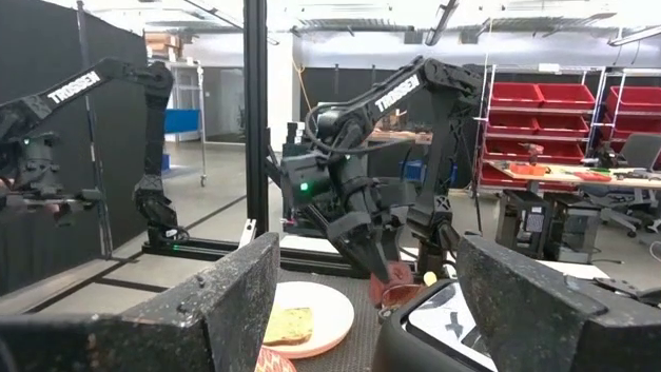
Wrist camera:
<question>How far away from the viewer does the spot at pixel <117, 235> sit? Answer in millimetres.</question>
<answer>That's 2431 millimetres.</answer>
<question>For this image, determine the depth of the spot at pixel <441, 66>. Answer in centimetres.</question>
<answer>I'd estimate 57.7 centimetres.</answer>
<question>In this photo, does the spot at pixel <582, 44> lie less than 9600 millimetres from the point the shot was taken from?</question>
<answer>Yes</answer>
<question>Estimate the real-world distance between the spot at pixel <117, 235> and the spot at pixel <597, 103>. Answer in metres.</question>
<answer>I get 4.473 metres.</answer>
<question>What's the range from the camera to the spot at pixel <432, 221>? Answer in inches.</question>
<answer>It's 23.8 inches away.</answer>
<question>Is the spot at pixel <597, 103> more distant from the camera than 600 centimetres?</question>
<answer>No</answer>
